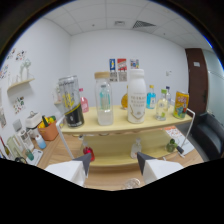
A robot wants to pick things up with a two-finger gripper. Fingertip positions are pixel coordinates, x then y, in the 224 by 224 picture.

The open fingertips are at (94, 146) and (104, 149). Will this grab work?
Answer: No

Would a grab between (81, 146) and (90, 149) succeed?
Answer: Yes

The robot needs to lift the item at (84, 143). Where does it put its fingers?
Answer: [[84, 151], [88, 145]]

